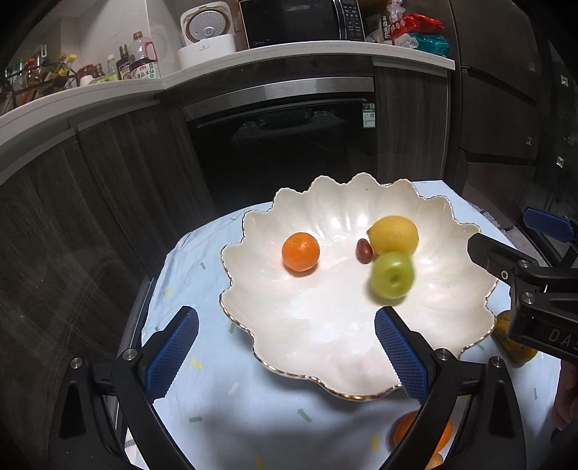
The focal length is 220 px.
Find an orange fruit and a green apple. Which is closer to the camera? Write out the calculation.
Orange fruit: pixel (300, 252), depth ≈ 24.7 cm
Green apple: pixel (392, 273), depth ≈ 19.3 cm
Compare the depths: 19.3 < 24.7
Closer to the camera: green apple
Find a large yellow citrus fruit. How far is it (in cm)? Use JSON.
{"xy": [394, 232], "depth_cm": 21.7}
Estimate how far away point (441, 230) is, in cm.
23.2
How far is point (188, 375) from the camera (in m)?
0.184
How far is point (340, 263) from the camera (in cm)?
26.8
